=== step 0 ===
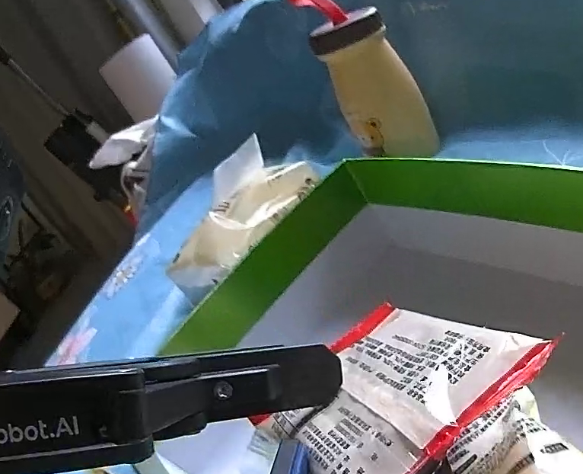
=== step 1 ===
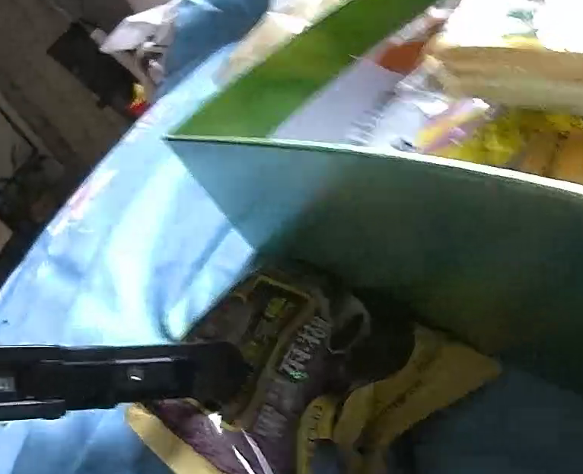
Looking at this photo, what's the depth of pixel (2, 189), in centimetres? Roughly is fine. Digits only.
203
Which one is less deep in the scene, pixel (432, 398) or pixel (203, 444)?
pixel (432, 398)
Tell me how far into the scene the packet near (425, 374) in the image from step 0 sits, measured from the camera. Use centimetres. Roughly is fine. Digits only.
11
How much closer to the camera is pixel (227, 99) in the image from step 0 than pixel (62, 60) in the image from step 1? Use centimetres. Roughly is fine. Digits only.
55
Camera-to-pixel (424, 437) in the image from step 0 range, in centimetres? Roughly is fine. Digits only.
9
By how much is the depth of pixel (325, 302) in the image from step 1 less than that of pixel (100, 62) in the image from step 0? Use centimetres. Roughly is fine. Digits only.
120
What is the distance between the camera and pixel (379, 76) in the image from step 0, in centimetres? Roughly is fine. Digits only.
35
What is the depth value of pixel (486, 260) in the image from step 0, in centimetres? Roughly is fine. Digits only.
24
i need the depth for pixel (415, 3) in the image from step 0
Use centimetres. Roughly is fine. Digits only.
42
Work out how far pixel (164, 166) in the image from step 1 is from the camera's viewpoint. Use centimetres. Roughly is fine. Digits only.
36
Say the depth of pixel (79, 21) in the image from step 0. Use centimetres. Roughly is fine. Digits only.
128
